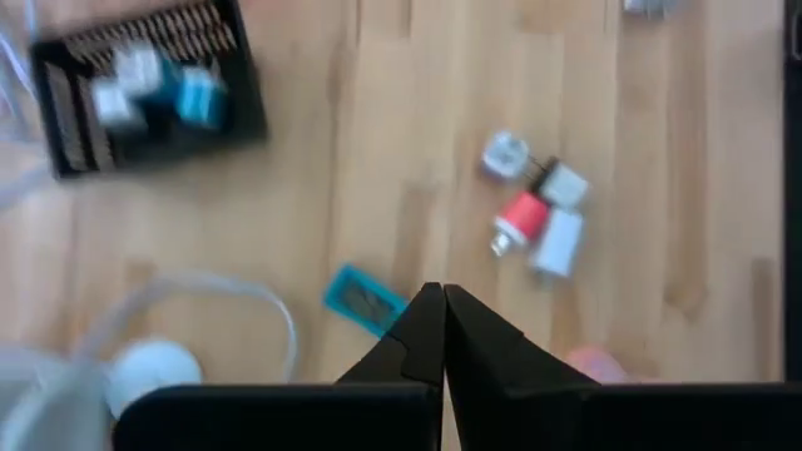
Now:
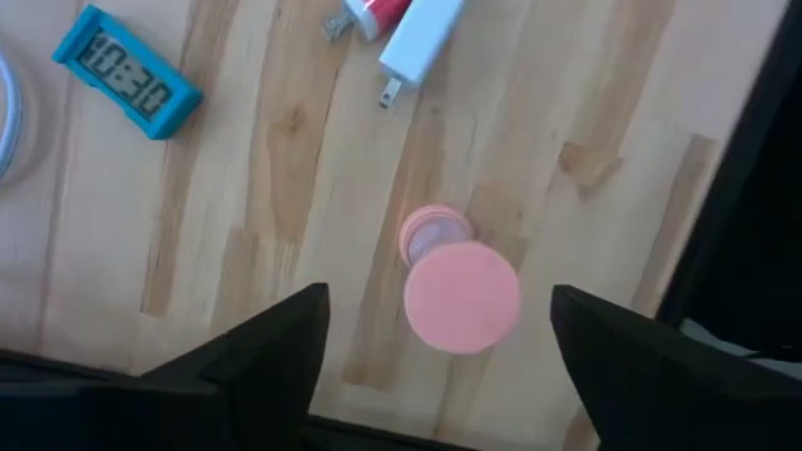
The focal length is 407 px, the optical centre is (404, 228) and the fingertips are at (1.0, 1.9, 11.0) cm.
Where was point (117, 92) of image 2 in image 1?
[359, 314]
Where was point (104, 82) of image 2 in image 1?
[352, 309]
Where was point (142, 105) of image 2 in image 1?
[374, 319]
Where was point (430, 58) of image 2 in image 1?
[569, 257]
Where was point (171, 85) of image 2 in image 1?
[393, 304]
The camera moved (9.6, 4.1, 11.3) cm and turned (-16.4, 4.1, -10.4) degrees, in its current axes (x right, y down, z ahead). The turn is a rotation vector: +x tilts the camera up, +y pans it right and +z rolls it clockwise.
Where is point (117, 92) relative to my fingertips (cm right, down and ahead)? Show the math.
Same point in image 1: (359, 314)
Lens distortion: small
Corrected for the turn = (359, 314) rotated by (16.4, -4.1, 10.4) degrees = (326, 185)
Shift in x = 326 − 117 = 209 px
Pixels from centre = 326 − 404 = -78 px
Depth = (focal length × move right − pixels from centre × move ahead) / shift = (407 × 9.6 − (-78) × 11.3) / 209 = (3907.2 − (-881.4)) / 209 = 4788.6 / 209 = 22.9 cm
Right of the camera ≈ -16.4 cm
Down from the camera ≈ -7.8 cm
From the fingertips = (right, down, depth) − fingertips = (-16.4, -7.8, 22.9) − (1.0, 1.9, 11.0) = (-17.4, -9.7, 11.9) cm
Between the fingers? no
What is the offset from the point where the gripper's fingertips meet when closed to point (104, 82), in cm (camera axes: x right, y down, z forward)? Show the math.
Same point in image 1: (352, 309)
Lens distortion: small
Corrected for the turn = (352, 309) rotated by (16.4, -4.1, 10.4) degrees = (320, 179)
Shift in x = 320 − 104 = 216 px
Pixels from centre = 320 − 404 = -84 px
Depth = (focal length × move right − pixels from centre × move ahead) / shift = (407 × 9.6 − (-84) × 11.3) / 216 = (3907.2 − (-949.2)) / 216 = 4856.4 / 216 = 22.5 cm
Right of the camera ≈ -16.8 cm
Down from the camera ≈ -8.2 cm
From the fingertips = (right, down, depth) − fingertips = (-16.8, -8.2, 22.5) − (1.0, 1.9, 11.0) = (-17.8, -10.1, 11.5) cm
Between the fingers? no
